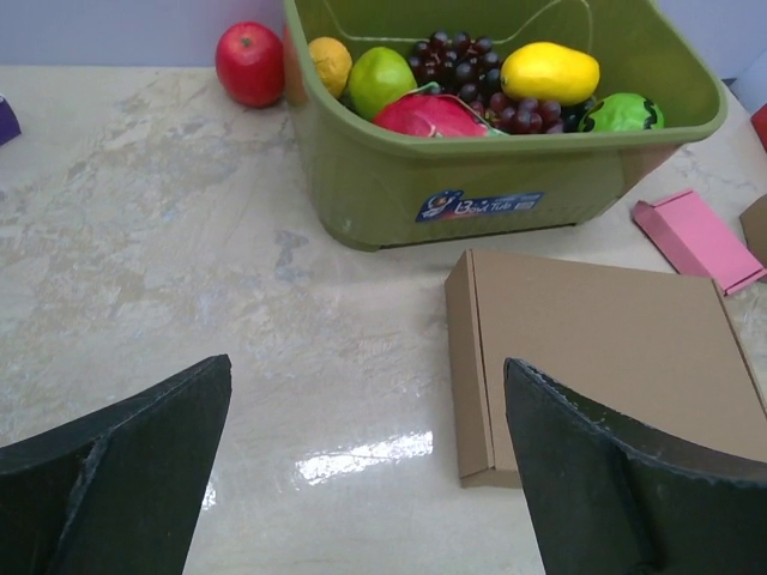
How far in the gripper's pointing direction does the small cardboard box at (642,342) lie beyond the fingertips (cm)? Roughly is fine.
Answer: Approximately 15 centimetres.
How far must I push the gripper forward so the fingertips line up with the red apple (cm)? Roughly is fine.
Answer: Approximately 40 centimetres.
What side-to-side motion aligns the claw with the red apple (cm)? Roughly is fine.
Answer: 13 centimetres to the left.
